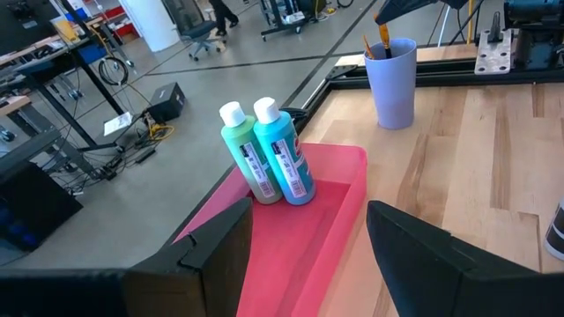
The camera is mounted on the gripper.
<question>If the photo were rotated 360 degrees, which side would the lavender cup end up on, left or right?</question>
<answer>Right.</answer>
<question>Should I tell a person facing the camera to turn to their left from the green bottle at (x=245, y=154) to find the lavender cup?</question>
<answer>Yes.</answer>
<question>Sweeping a ruler's edge top-to-bottom across the picture, which object does it meet first, the lavender cup or the green bottle at (x=245, y=154)?</question>
<answer>The lavender cup.</answer>
